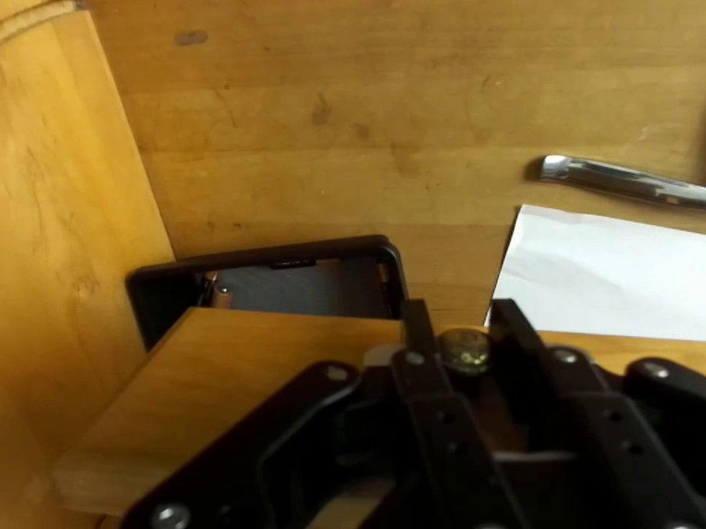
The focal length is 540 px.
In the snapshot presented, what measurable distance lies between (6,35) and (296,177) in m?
0.158

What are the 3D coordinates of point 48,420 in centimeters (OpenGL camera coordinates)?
(-15.7, -8.1, -28.3)

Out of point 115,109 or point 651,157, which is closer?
point 651,157

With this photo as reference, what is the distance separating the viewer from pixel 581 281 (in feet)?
1.086

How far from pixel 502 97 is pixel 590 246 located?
10.5 cm

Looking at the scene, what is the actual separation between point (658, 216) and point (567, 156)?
0.064 metres

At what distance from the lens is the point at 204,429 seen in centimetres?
14.9

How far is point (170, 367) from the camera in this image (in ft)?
0.576

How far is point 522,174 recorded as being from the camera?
30.3cm

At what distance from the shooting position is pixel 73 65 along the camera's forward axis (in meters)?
0.299

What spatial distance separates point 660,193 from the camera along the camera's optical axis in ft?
0.938

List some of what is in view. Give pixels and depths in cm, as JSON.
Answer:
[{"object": "round brass knob", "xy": [465, 352], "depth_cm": 15.1}]

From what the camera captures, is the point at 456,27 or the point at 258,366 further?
the point at 456,27

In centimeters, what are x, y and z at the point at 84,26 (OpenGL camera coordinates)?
(-15.0, 13.3, -30.6)

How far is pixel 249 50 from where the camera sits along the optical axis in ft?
0.990

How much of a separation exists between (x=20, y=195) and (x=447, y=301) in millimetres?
250

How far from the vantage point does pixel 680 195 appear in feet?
0.925
